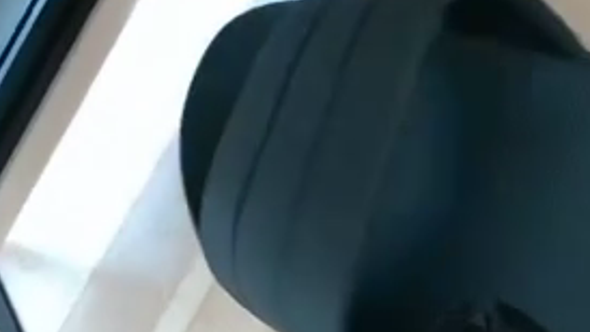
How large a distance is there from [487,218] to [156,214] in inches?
5.86

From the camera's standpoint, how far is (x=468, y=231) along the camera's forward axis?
0.163 meters

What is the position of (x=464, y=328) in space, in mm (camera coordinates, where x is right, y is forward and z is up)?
(23, 92, -22)

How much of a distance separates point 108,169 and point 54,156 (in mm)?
41

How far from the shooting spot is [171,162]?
27.9cm

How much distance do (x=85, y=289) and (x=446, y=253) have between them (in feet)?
0.569

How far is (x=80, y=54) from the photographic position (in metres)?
0.345

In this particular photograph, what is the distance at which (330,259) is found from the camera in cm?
14.3

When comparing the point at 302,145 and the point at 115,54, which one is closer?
the point at 302,145

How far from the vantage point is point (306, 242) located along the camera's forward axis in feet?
0.492

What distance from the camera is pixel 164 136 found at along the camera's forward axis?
0.287 metres

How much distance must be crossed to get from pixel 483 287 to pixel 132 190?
0.555 ft

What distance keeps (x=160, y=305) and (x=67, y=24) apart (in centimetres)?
15.9

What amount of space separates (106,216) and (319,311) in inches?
6.63

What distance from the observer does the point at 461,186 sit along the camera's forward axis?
16.4 centimetres

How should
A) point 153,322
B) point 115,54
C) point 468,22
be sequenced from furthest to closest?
point 115,54 → point 153,322 → point 468,22

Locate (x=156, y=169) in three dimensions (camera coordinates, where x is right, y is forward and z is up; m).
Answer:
(-0.053, 0.283, -0.002)

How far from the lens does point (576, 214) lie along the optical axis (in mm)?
150

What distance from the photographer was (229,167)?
0.585 feet

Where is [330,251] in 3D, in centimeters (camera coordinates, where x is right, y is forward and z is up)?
(0.8, 14.4, -1.8)

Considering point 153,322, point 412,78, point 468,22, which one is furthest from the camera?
point 153,322

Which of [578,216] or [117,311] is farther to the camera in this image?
[117,311]
